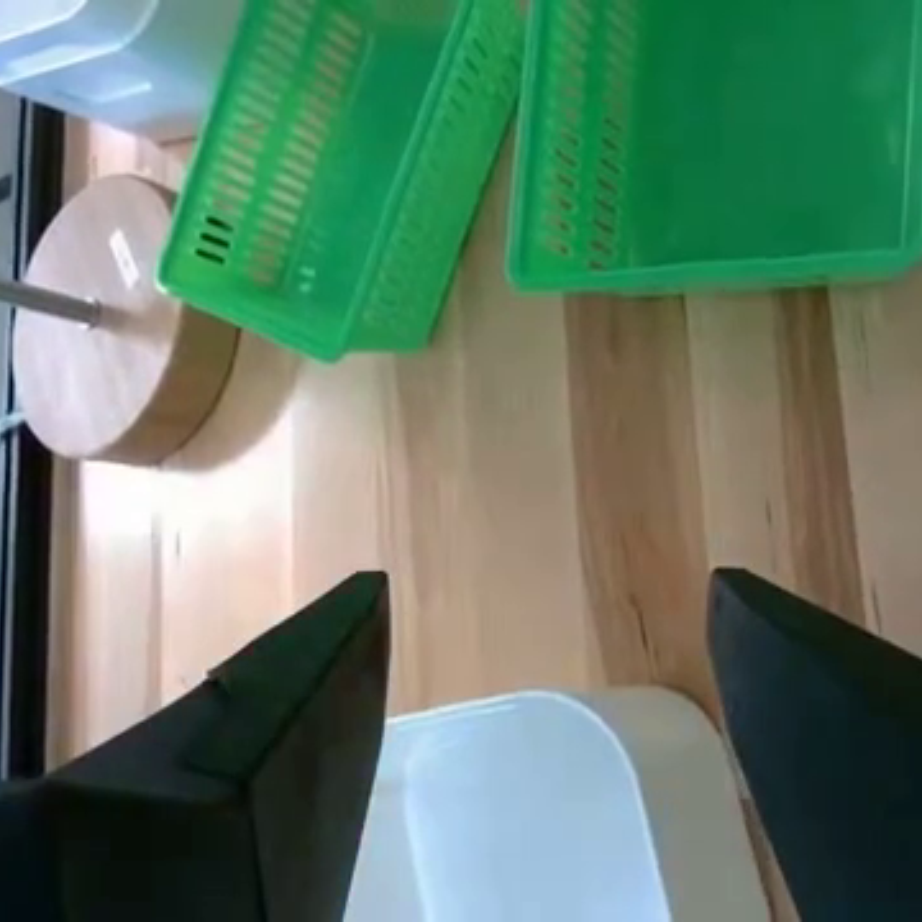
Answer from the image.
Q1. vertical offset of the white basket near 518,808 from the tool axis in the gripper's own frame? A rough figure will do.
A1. Down: 16 centimetres.

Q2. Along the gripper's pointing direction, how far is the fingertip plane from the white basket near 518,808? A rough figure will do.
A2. About 14 centimetres.

